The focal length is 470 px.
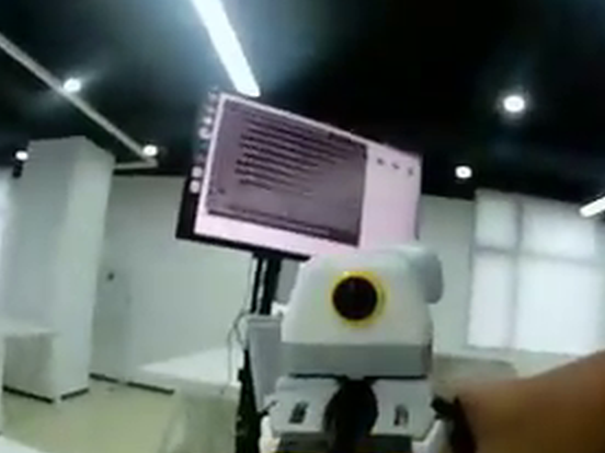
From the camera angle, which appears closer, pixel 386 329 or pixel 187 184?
pixel 386 329

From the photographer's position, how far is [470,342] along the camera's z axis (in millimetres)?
4431

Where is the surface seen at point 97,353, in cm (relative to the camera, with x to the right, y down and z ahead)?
(-230.5, 134.6, 468.2)

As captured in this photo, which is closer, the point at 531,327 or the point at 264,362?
the point at 264,362

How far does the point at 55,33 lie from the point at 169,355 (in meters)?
3.37

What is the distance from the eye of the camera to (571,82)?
284.1 cm

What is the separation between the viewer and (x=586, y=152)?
12.263 feet

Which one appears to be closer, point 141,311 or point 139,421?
point 139,421

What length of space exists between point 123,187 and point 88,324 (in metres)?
1.67

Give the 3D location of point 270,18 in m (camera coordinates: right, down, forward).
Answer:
(-0.205, -1.338, 2.754)

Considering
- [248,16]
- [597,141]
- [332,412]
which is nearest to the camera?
[332,412]

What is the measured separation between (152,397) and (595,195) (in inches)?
212.89

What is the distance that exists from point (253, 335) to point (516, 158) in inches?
155.20

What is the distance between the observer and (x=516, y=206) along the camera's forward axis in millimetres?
4720

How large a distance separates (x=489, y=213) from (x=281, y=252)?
4.30m

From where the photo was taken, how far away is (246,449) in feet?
3.33

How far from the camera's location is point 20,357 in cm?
364.7

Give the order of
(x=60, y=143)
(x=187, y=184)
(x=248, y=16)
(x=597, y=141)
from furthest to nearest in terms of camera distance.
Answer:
(x=60, y=143) > (x=597, y=141) > (x=248, y=16) > (x=187, y=184)

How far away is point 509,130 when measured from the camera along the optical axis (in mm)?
3681

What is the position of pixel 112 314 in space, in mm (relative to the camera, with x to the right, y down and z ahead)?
(-2108, 913, 4775)

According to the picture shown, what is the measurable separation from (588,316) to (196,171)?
4908 millimetres

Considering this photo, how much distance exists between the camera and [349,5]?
2.57 metres

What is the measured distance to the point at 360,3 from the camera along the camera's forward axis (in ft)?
8.35
